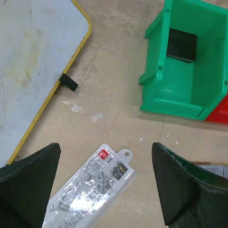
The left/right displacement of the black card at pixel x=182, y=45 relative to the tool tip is 13.7cm right.
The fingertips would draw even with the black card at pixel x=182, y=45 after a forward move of 25.3cm.
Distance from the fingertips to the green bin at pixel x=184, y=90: 26.3cm.
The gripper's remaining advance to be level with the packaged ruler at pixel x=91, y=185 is 3.6cm.
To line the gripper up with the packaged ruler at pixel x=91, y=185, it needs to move 3.0cm left.
